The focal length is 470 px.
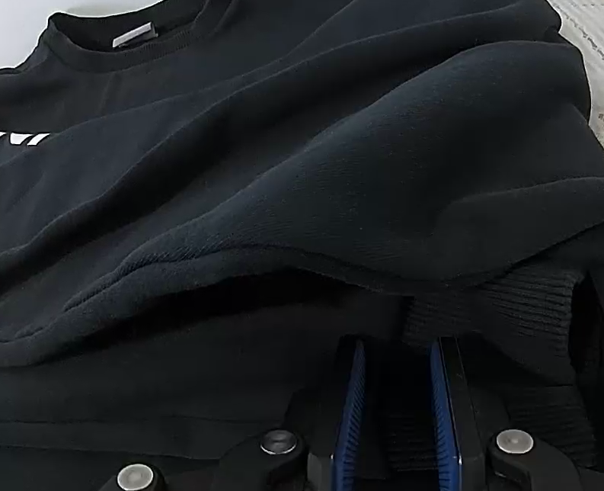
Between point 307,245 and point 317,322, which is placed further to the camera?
point 317,322

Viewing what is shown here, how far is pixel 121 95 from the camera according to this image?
284mm

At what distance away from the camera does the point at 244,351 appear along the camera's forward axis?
4.84 inches

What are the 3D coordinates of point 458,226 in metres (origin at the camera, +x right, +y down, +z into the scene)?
(0.035, -0.004, 0.101)

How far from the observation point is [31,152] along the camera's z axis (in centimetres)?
25.1

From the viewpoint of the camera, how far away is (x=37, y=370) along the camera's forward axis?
0.137 m

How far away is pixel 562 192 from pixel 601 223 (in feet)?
0.043

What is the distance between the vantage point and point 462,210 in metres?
0.103

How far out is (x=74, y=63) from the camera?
0.328 m

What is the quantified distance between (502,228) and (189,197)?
0.117m

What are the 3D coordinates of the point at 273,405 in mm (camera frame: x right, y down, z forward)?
(-8, 41, 117)

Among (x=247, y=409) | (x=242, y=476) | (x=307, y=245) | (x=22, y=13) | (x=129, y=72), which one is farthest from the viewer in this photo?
(x=22, y=13)

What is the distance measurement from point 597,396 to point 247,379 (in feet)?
0.287

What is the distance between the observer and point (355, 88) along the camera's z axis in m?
0.170

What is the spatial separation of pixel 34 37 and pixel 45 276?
1.016ft

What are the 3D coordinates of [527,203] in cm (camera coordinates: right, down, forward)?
(5.2, -1.0, 9.9)

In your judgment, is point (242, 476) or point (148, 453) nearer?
point (242, 476)

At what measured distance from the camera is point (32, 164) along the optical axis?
0.805ft

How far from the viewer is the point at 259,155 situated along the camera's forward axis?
0.172 m

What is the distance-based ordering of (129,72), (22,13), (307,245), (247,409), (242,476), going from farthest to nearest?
(22,13) > (129,72) > (247,409) > (307,245) > (242,476)

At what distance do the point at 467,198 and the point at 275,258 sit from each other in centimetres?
4.8

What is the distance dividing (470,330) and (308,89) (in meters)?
0.109
